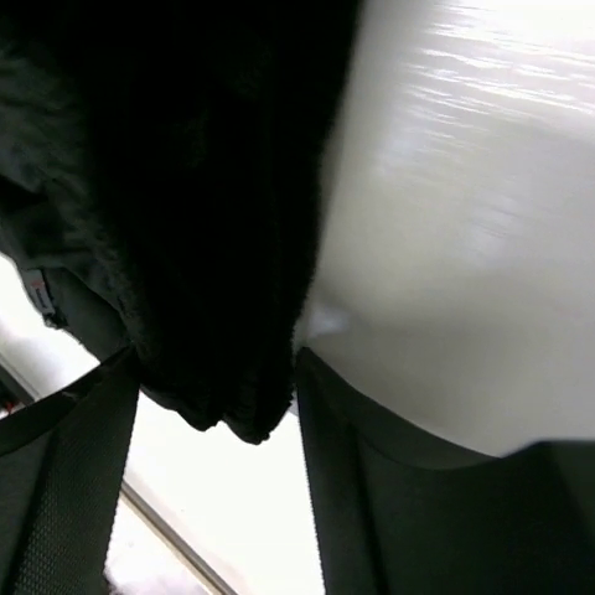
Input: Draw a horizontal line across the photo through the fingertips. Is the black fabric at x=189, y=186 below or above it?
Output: The black fabric at x=189, y=186 appears above the fingertips in the photo.
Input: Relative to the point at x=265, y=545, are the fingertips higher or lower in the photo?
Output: The fingertips are higher in the photo.
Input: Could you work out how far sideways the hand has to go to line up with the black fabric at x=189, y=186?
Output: Measured sideways from the fingers, the position of the black fabric at x=189, y=186 is 5 mm left.
